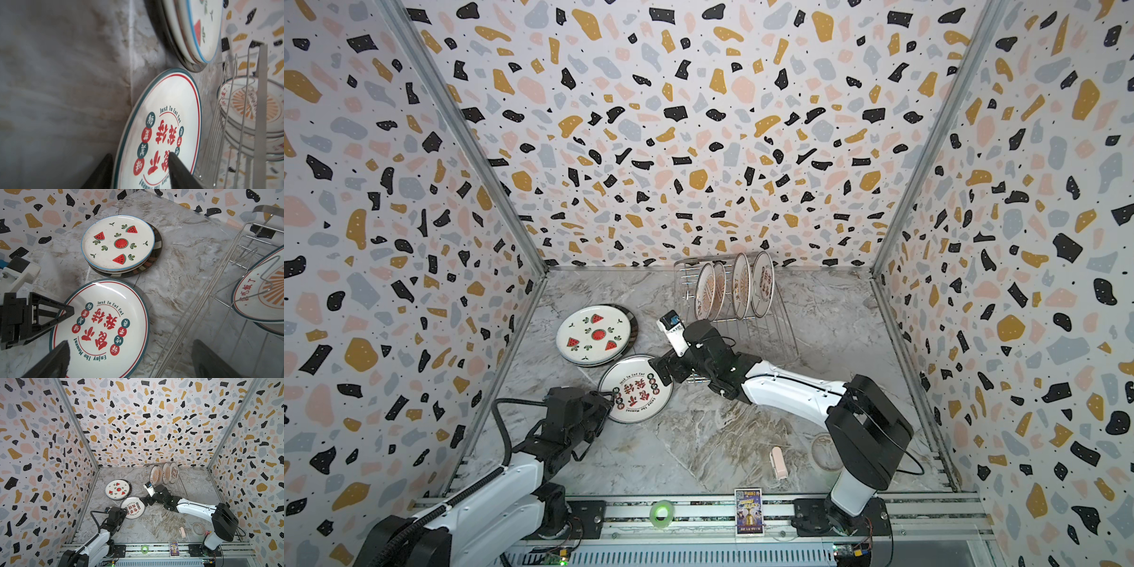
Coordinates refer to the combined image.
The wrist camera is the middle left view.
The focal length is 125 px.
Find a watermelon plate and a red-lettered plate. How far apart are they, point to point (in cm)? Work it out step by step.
Watermelon plate: pixel (117, 242), depth ≈ 36.0 cm
Red-lettered plate: pixel (102, 328), depth ≈ 26.3 cm
Offset across the image ≈ 19.6 cm
Depth offset = 36.0 - 26.3 = 9.7 cm
Straight-line distance = √(offset across the image² + depth offset²) = √(19.6² + 9.7²) = 21.9 cm
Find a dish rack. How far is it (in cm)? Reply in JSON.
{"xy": [226, 280], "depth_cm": 29.9}
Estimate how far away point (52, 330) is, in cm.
25.4
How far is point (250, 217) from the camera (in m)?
0.373
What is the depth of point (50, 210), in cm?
46.5
